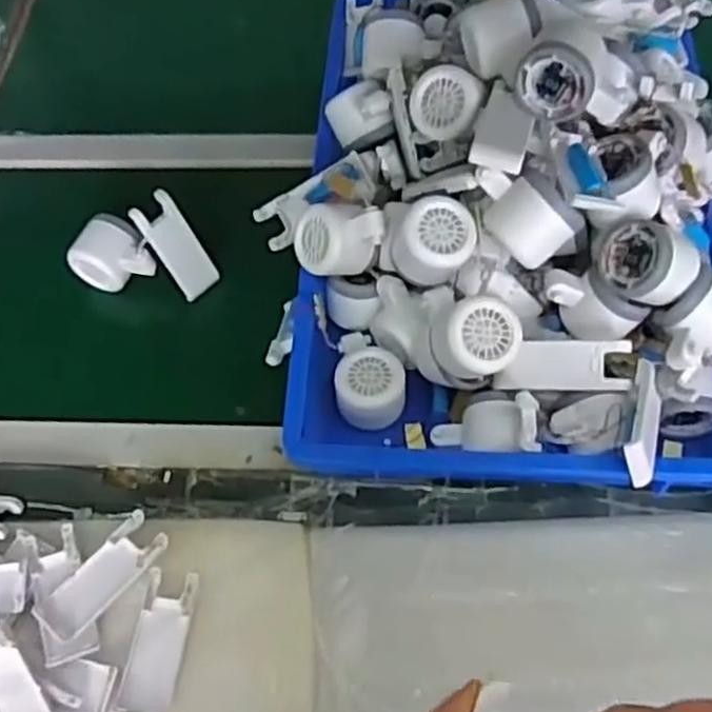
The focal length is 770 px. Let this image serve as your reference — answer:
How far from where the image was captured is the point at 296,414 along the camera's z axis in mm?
595

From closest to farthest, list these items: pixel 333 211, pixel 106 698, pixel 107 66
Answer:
pixel 106 698, pixel 333 211, pixel 107 66

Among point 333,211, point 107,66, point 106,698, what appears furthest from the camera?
point 107,66

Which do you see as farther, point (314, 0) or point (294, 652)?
point (314, 0)

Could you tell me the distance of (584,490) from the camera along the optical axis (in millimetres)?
618

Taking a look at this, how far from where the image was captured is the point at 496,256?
59.9 centimetres

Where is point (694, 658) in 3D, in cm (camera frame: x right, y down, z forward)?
(25.0, 22.3, 56.0)

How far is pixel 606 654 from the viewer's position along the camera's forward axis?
0.568 m

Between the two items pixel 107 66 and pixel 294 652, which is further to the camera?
pixel 107 66

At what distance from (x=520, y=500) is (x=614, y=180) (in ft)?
0.852

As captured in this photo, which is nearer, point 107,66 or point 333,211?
point 333,211

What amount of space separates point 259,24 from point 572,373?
67.3 cm

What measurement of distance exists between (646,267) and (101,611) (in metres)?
0.481

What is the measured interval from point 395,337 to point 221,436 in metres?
0.172

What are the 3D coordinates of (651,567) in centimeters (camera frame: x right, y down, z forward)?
(22.4, 16.0, 57.8)

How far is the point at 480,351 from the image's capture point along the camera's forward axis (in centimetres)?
54.8

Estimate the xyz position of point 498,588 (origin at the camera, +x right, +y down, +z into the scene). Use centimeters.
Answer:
(10.9, 17.8, 58.5)

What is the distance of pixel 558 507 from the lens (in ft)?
2.027

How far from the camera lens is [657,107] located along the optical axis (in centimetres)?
60.8

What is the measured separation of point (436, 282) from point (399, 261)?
0.113 ft

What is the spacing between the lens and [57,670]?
559mm

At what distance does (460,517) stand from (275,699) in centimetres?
19.7

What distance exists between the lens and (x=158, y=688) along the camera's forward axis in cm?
55.4
